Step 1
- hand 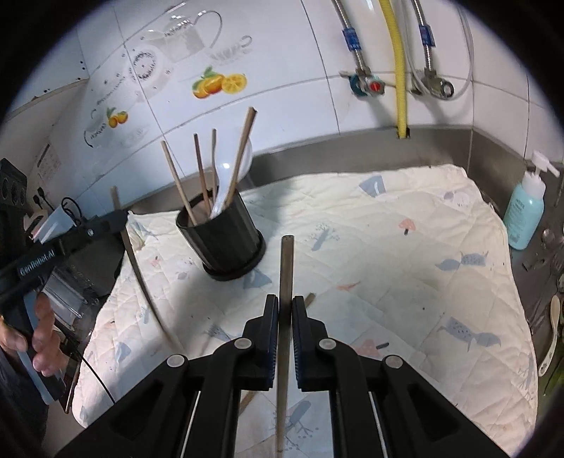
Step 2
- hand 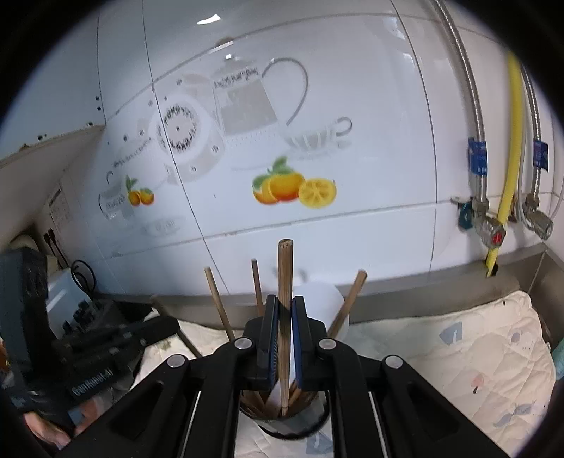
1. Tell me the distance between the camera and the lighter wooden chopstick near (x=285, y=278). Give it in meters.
0.128
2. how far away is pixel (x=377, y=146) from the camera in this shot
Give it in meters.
0.207
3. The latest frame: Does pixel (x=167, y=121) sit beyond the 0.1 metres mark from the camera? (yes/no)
yes
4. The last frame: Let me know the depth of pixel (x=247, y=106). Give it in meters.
0.207
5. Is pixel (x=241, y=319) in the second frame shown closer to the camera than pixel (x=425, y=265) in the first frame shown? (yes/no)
no
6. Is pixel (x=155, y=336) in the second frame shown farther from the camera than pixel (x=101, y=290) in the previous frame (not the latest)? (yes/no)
no
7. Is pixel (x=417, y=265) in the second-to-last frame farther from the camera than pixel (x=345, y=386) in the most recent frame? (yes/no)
yes
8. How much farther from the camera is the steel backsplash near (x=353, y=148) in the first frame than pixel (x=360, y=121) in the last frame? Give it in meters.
0.150
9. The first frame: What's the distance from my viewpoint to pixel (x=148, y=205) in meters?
0.442
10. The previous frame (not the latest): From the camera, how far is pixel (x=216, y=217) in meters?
0.261
